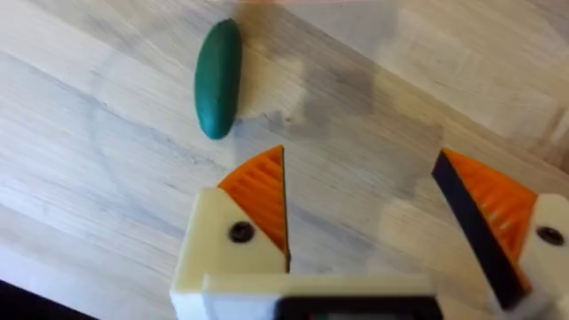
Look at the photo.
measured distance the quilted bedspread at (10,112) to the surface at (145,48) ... Quilted bedspread not visible.
